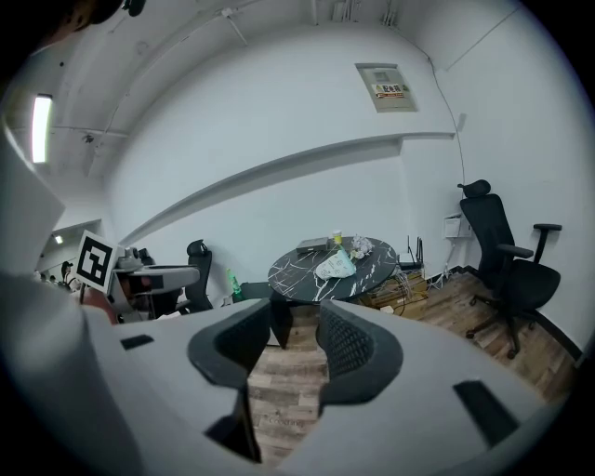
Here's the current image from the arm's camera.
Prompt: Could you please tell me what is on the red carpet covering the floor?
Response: The floor isn't covered in red carpet; it has a brownish wood-plank look.

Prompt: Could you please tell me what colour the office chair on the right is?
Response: The office chair on the right is black.

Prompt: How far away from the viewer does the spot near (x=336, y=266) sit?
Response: 64.4 centimetres

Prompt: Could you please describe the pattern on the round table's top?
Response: White marble-like veins

